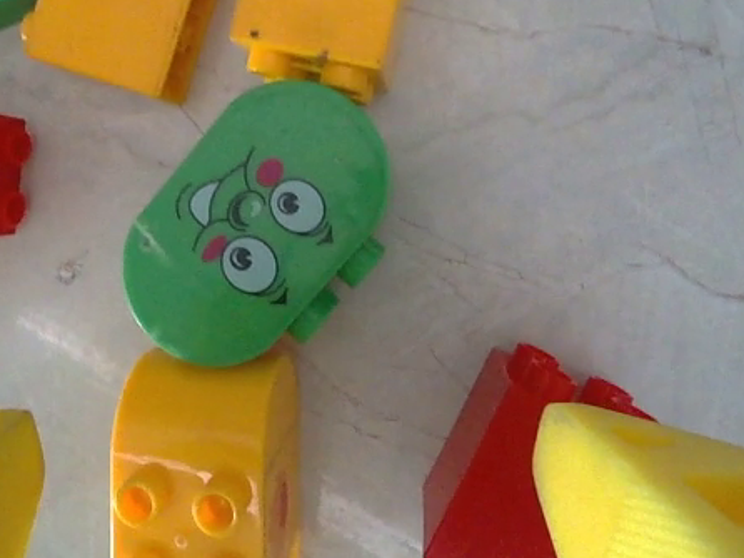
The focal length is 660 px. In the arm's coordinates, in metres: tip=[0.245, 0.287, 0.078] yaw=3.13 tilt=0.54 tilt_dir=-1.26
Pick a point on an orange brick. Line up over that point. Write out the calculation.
Orange brick: pixel (204, 475)
Going straight down, the gripper lands at: (337, 351)
Gap right in the image ≈ -0.022 m
Gap up in the image ≈ -0.016 m
Image right, in the arm's axes = (cos(yaw), sin(yaw)) = (cos(3.13), sin(3.13)) = (-1.000, 0.012)
Image up, in the arm's axes = (-sin(yaw), cos(yaw)) = (-0.012, -1.000)
Move = gap right * image right + gap up * image up = -0.022 * (-1.000, 0.012) + (-0.016) * (-0.012, -1.000) = (0.022, 0.016) m
Goal = tip + move = (0.245, 0.287) + (0.022, 0.016) = (0.267, 0.303) m
Distance to move = sqrt(0.022^2 + 0.016^2) = 0.027 m
Lined up to begin with (within 0.02 m)? 0.027 >= 0.02, so no
